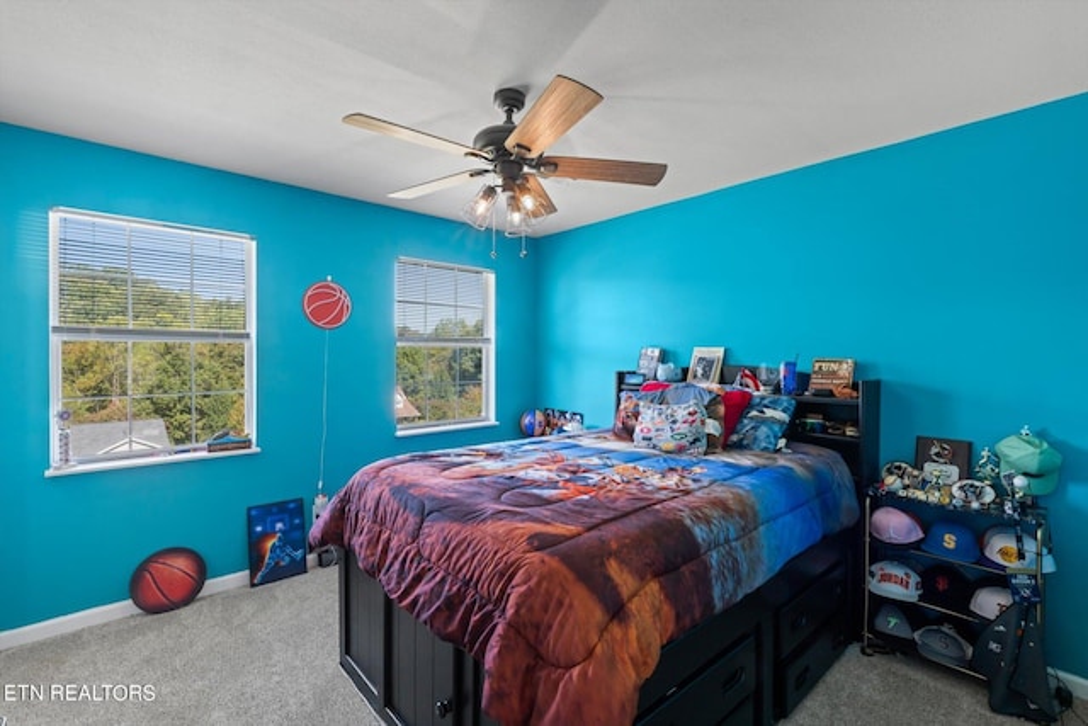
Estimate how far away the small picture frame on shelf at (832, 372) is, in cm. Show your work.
Opposite edges: (810, 374), (854, 374)
Real size ≈ 25.5 cm
Size in pixels = 854 − 810 = 44 px
Focal length ≈ 480 px
Depth = focal length × real size ÷ size in pixels = 480 × 25.5 ÷ 44 = 278.2 cm
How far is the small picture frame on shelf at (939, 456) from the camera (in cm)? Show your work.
Opposite edges: (914, 457), (972, 457)
Real size ≈ 29.3 cm
Size in pixels = 972 − 914 = 58 px
Depth = focal length × real size ÷ size in pixels = 480 × 29.3 ÷ 58 = 242.5 cm
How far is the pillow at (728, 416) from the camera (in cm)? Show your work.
Opposite edges: (720, 385), (720, 449)
Real size ≈ 36.9 cm
Size in pixels = 449 − 385 = 64 px
Depth = focal length × real size ÷ size in pixels = 480 × 36.9 ÷ 64 = 276.8 cm
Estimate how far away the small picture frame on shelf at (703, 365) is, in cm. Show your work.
Opposite edges: (689, 365), (722, 365)
Real size ≈ 23.9 cm
Size in pixels = 722 − 689 = 33 px
Depth = focal length × real size ÷ size in pixels = 480 × 23.9 ÷ 33 = 347.6 cm
